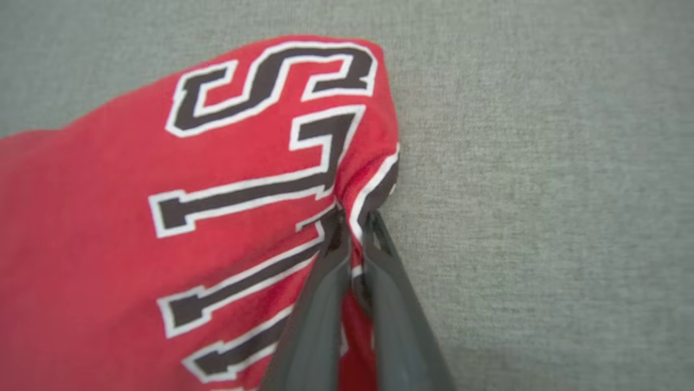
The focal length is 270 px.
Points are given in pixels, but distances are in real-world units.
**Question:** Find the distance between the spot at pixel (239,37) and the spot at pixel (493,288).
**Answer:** 6.2 in

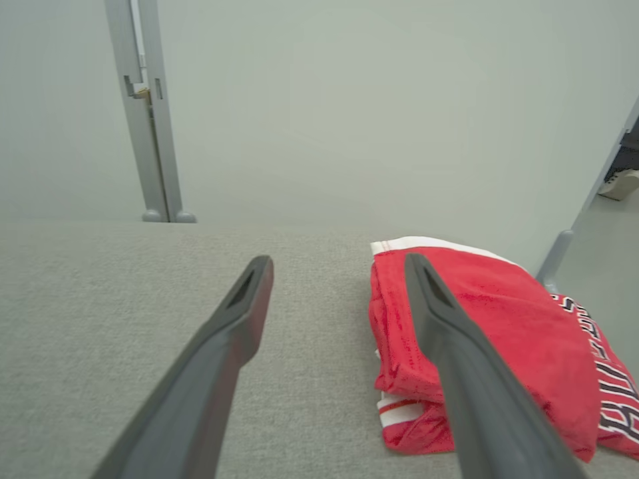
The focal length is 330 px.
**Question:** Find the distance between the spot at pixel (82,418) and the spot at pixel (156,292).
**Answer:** 4.6 in

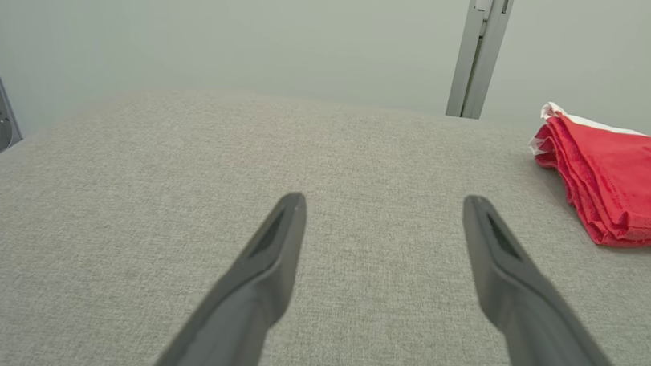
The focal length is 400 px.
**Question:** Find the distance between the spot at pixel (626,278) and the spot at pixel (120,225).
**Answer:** 14.2 in

